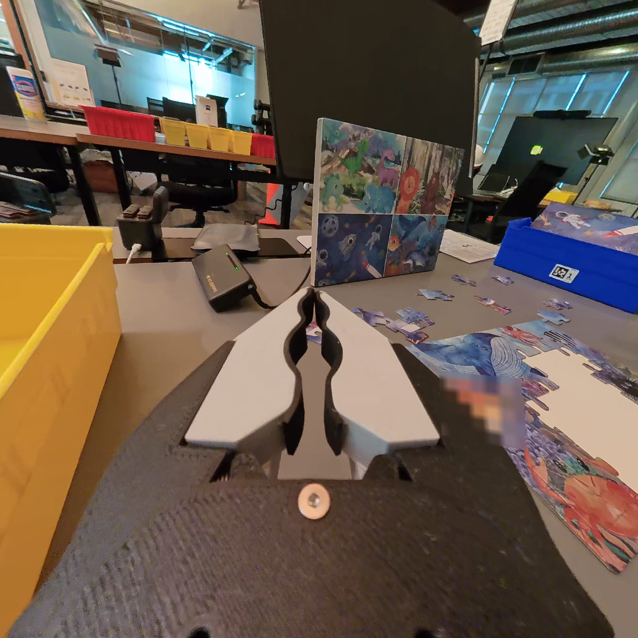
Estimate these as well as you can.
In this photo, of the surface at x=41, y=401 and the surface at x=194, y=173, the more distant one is the surface at x=194, y=173.
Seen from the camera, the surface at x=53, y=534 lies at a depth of 14.0 cm.
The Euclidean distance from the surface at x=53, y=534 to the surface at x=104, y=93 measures 568.5 cm.
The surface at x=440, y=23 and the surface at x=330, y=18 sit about 23.7 cm from each other.
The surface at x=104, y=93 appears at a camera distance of 376.8 cm.
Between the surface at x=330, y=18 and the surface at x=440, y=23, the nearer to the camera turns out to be the surface at x=330, y=18.
